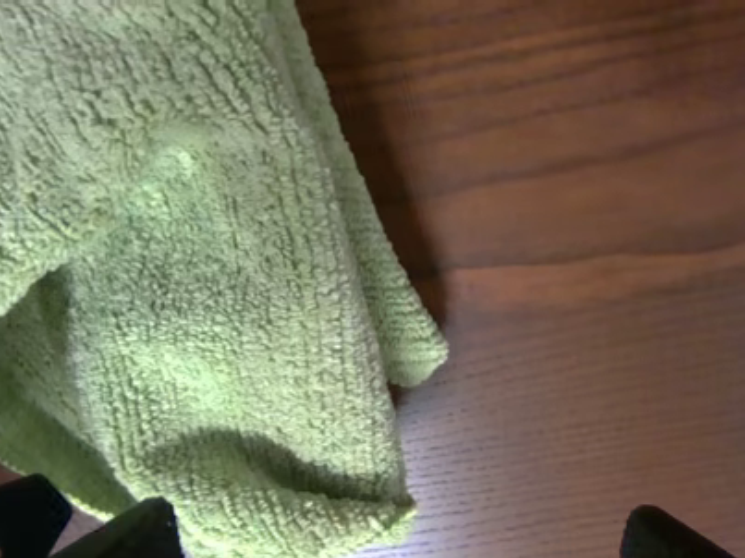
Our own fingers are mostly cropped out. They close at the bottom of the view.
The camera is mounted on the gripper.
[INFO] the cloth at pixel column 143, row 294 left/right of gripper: Left
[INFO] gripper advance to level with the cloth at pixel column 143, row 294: 67 millimetres
